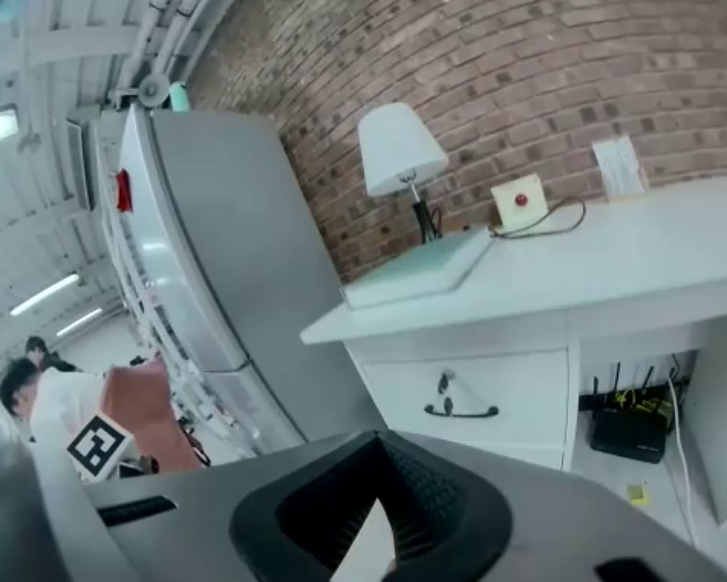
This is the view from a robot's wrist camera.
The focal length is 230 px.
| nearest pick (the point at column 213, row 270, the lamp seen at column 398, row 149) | lamp seen at column 398, row 149 |
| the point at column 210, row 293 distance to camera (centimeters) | 55 |
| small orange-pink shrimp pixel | Not found |
